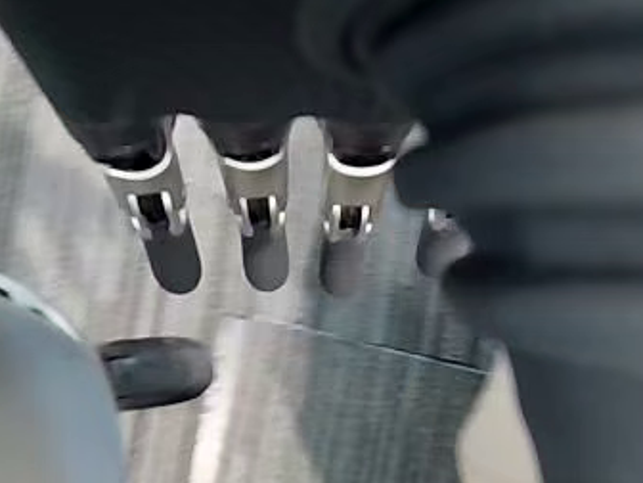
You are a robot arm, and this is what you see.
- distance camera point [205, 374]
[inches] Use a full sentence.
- The z-distance from the camera to point [205, 374] is 21.6 in.
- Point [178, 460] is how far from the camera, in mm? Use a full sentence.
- Point [178, 460] appears at a camera distance of 534 mm.
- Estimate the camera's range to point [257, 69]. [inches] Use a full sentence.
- From the lens, point [257, 69] is about 3.2 in away.
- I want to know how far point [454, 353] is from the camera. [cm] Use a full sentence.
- Relative to the camera, point [454, 353] sits at a depth of 62.7 cm.
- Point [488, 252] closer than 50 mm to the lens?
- nope
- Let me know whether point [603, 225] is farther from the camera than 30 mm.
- yep
